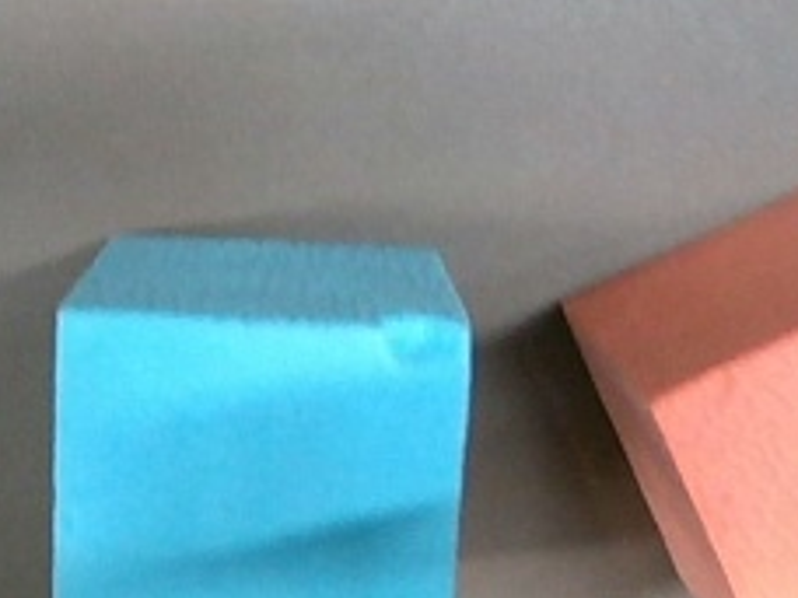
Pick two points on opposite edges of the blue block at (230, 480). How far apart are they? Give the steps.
Actual span ≈ 6.0 cm
Endpoints: (55, 472), (464, 492)
Span in pixels = √((464 − 55)² + (492 − 472)²) = 409 px
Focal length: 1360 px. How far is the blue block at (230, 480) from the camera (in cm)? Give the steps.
Distance = focal length × actual span / span in pixels = 1360 × 6.0 / 409 = 20.0 cm
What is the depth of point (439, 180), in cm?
24.4
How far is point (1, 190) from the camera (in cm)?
24.4
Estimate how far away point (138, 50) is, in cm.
24.1
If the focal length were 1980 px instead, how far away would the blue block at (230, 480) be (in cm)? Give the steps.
Distance = focal length × actual span / span in pixels = 1980 × 6.0 / 409 = 29.0 cm
